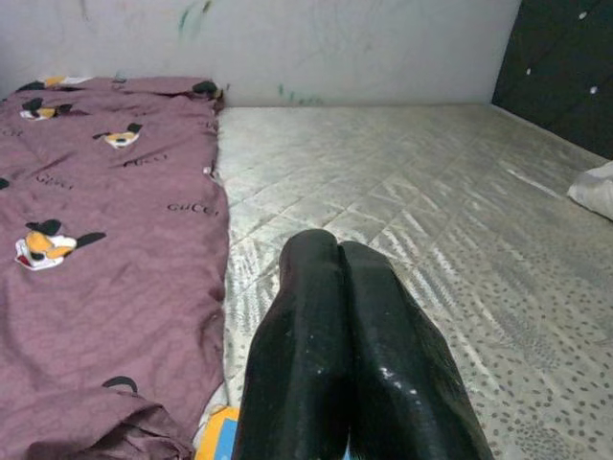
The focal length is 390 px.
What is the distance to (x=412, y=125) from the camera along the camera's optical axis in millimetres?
1322

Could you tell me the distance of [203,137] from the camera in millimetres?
1026

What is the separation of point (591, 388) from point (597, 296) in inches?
8.36

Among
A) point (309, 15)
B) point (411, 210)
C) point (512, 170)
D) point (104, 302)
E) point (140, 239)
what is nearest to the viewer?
point (104, 302)

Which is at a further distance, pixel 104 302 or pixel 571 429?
pixel 104 302

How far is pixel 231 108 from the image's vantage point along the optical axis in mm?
1358

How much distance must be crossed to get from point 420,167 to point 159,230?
682 mm

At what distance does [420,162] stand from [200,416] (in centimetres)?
86.4

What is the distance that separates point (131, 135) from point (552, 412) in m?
1.044

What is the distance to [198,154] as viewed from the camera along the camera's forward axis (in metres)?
0.943

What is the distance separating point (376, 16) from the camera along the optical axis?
1.345 m

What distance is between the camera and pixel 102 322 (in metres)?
0.510

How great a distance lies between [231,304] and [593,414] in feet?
1.595

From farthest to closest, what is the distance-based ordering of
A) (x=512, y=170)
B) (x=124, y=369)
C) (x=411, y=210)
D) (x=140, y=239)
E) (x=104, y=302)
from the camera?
(x=512, y=170), (x=411, y=210), (x=140, y=239), (x=104, y=302), (x=124, y=369)

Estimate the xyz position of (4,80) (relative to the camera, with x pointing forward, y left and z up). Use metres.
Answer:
(1.204, 0.957, 0.465)

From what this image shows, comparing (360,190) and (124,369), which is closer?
(124,369)

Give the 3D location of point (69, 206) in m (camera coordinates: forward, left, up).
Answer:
(0.741, 0.464, 0.044)

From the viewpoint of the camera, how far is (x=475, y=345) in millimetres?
539

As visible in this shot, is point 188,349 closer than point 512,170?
Yes

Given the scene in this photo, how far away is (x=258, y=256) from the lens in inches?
26.73

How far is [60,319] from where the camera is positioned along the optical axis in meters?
0.511

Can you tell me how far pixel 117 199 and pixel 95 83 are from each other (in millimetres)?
664

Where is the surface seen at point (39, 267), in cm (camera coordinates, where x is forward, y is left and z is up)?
(59.3, 41.7, -5.9)
